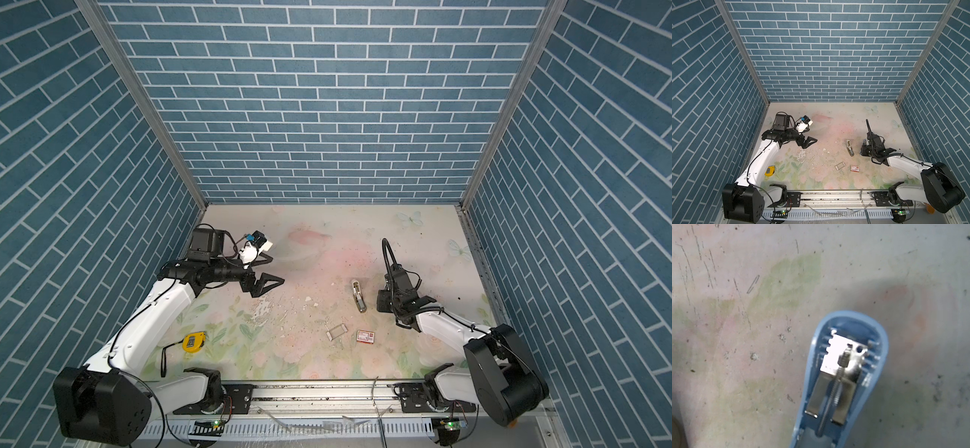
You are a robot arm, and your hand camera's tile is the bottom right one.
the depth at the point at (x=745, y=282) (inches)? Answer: 5.4 inches
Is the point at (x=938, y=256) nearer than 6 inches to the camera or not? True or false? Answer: True
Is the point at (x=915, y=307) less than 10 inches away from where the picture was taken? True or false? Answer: True
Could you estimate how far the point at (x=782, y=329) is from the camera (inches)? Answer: 5.1 inches
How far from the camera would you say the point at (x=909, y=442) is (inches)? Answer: 4.4 inches
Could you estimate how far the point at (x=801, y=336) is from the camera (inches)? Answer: 5.0 inches
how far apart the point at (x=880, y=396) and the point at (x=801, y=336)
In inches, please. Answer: 2.0 inches
